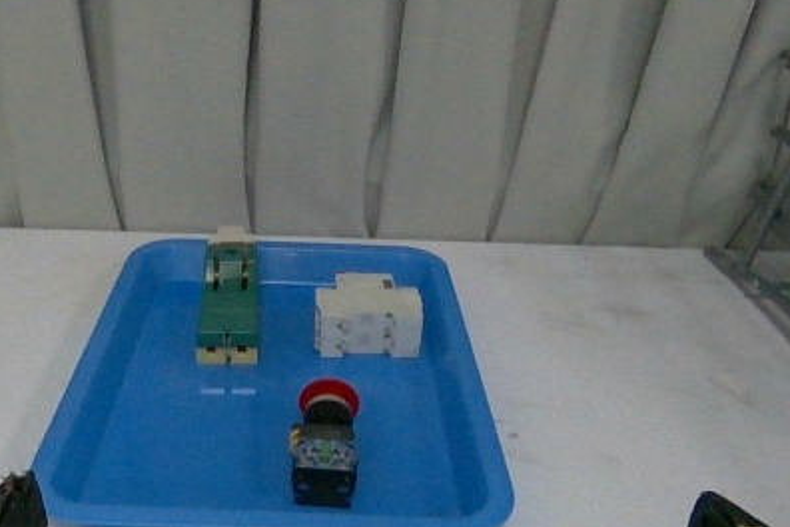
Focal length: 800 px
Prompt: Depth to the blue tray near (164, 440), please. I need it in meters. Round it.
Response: 0.51 meters

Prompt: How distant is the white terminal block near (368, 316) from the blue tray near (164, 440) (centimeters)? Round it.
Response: 17 centimeters

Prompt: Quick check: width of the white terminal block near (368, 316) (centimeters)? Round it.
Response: 8 centimeters

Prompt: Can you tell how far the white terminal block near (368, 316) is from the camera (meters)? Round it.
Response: 0.58 meters

